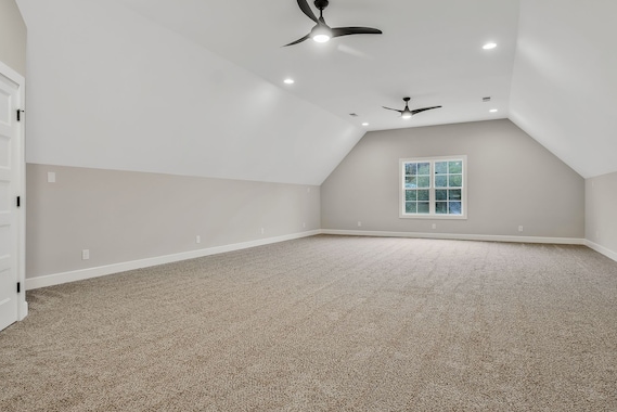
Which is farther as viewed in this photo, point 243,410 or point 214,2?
point 214,2

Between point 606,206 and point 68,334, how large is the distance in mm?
8004

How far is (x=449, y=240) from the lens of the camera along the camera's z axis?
29.1 feet

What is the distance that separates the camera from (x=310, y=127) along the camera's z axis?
790 cm

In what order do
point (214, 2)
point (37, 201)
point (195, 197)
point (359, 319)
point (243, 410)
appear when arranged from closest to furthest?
point (243, 410), point (359, 319), point (214, 2), point (37, 201), point (195, 197)

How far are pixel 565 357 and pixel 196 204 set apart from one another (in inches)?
222

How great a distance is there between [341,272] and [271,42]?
312 centimetres

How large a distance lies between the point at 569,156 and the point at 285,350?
742cm

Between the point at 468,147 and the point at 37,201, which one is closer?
the point at 37,201

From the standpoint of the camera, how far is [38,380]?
6.72 ft

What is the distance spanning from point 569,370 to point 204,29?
4518 mm

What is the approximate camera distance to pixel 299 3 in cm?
320

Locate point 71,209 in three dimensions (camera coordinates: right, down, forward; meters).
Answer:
(-2.98, 0.05, 4.54)

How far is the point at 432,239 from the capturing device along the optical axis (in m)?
9.13

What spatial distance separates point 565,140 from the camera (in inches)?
251

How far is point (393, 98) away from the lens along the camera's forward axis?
681 centimetres

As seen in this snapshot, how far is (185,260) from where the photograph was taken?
237 inches

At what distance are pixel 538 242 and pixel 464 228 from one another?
1.62m

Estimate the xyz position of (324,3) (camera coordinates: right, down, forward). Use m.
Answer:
(0.16, -2.00, 3.53)

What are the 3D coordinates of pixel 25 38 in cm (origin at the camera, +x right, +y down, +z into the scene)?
(-250, -148, 320)

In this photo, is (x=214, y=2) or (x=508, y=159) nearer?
(x=214, y=2)

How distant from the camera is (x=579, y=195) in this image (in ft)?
25.8

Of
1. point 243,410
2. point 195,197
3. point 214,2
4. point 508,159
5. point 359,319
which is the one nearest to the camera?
point 243,410
